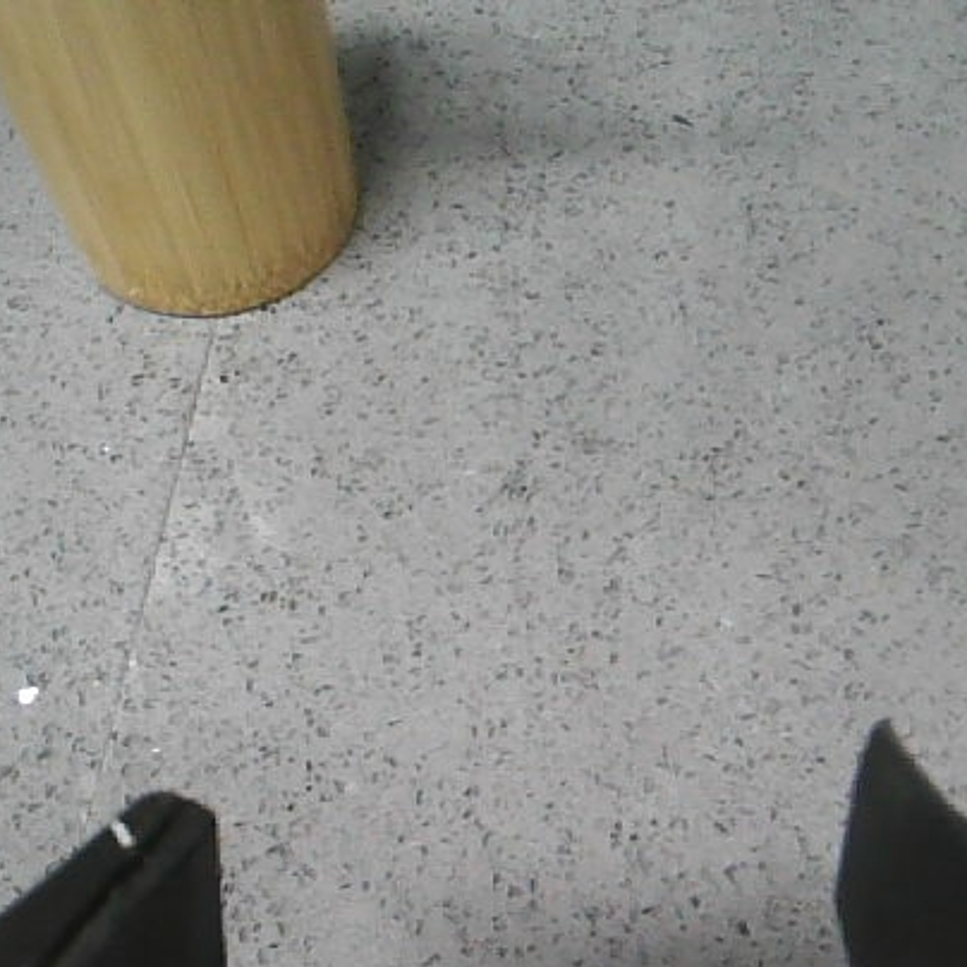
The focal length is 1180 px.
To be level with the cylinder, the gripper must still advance 0.18 meters.
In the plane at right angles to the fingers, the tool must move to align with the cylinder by 0.08 meters left and 0.07 meters up.
